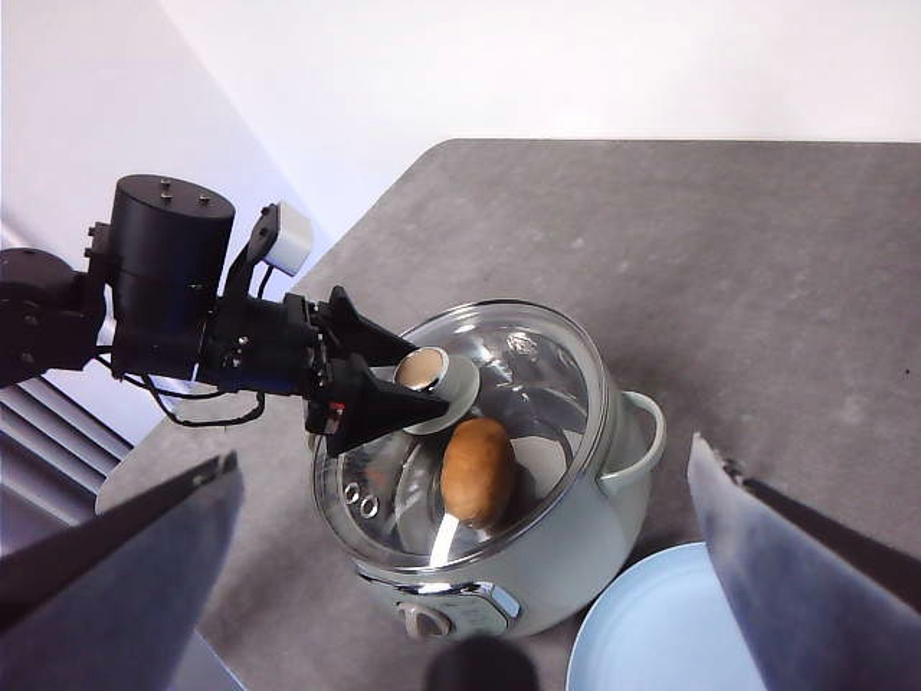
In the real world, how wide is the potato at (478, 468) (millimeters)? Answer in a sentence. The potato at (478, 468) measures 56 mm across.
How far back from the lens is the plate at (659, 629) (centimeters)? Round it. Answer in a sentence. The camera sees the plate at (659, 629) at a depth of 46 cm.
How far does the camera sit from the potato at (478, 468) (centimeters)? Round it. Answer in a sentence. Relative to the camera, the potato at (478, 468) sits at a depth of 48 cm.
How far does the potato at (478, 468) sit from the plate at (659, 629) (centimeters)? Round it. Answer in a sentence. The estimated distance from the potato at (478, 468) to the plate at (659, 629) is 17 cm.
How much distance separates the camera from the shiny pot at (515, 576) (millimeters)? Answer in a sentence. Along the camera's viewing axis, the shiny pot at (515, 576) is 422 mm out.
